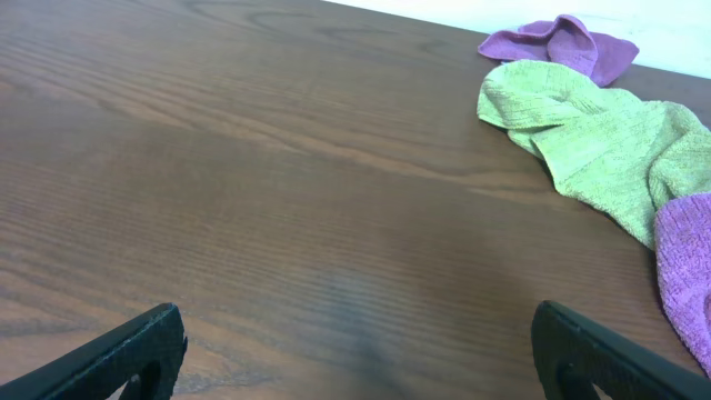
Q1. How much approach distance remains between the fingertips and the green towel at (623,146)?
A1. Roughly 23.5 centimeters ahead of the tips.

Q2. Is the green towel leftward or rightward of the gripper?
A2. I'm going with right.

